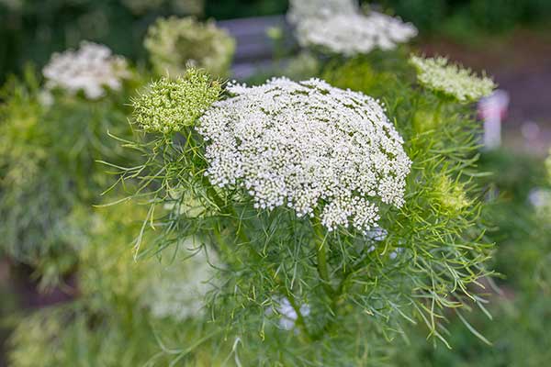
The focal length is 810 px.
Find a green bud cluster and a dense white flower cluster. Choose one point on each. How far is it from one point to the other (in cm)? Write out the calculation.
Green bud cluster: at (175, 102), depth ≈ 44.1 cm
Dense white flower cluster: at (308, 150), depth ≈ 42.5 cm
Offset across the image ≈ 7.7 cm
Depth offset = 44.1 − 42.5 = 1.6 cm
Straight-line distance = √(offset across the image² + depth offset²) = √(7.7² + 1.6²) = 7.9 cm
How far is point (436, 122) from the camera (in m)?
0.547
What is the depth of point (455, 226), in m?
0.473
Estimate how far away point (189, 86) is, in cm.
44.3
